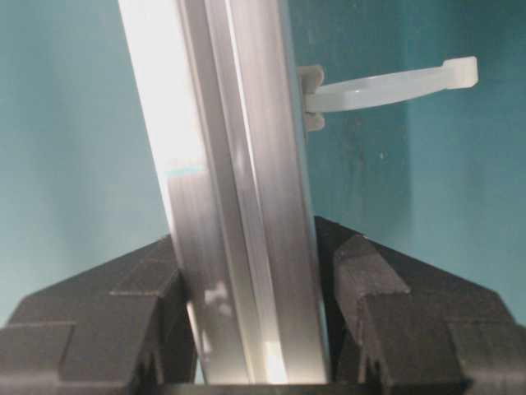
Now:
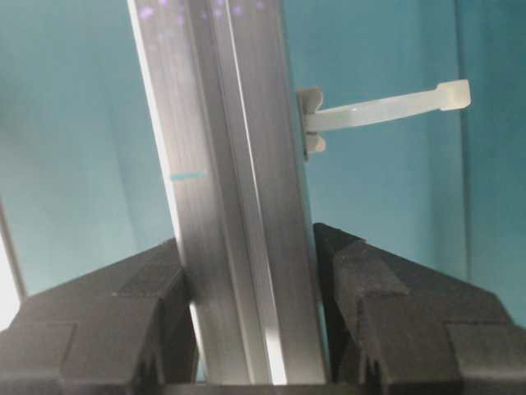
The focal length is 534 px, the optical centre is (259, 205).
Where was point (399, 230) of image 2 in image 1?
hidden
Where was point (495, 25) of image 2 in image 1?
out of view
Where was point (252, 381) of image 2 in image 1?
moved
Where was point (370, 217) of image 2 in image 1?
hidden
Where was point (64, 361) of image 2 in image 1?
on the gripper
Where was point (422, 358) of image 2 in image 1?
on the gripper
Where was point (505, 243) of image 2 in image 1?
out of view
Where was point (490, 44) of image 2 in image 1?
out of view
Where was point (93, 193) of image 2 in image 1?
out of view
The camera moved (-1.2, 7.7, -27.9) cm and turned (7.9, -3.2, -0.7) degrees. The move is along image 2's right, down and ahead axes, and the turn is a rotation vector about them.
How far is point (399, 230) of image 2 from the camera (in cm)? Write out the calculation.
Same point in image 1: hidden, so can't triangulate
Estimated depth ~ 51.8 cm
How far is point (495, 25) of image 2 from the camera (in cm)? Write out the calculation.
Same point in image 1: out of view, so can't triangulate
Estimated depth ~ 46.0 cm
